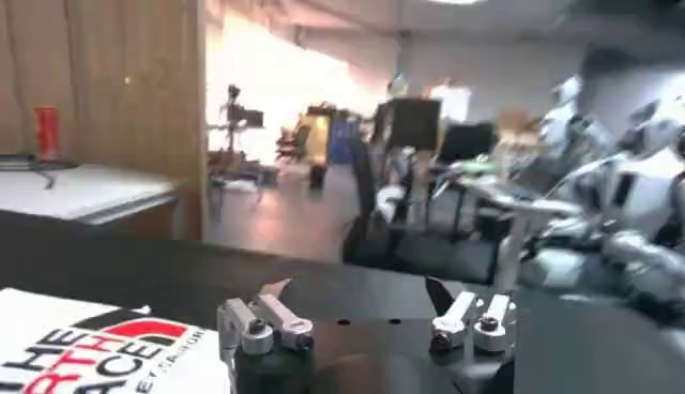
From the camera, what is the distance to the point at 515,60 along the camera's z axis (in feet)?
20.907

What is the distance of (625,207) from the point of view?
62.24 inches

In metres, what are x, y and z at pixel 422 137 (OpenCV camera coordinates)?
(0.501, -0.416, 2.271)

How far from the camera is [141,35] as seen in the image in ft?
4.474

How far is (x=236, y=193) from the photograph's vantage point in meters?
4.753

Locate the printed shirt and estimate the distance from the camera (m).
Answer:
(96, 348), 0.359 m

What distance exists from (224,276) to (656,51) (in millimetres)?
8329

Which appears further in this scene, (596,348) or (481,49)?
(481,49)

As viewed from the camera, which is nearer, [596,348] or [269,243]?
[596,348]

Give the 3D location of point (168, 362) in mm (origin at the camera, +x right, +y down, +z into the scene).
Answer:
(-177, 161, 348)

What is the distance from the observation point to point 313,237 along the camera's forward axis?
3.417 m

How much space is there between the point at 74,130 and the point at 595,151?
316.0 cm

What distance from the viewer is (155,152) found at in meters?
1.455

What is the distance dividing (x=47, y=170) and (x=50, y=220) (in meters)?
0.604

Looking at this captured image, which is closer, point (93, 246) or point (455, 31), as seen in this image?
point (93, 246)

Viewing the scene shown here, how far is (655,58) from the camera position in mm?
6069

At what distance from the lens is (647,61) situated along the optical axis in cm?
609.8

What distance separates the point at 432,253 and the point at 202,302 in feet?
4.462
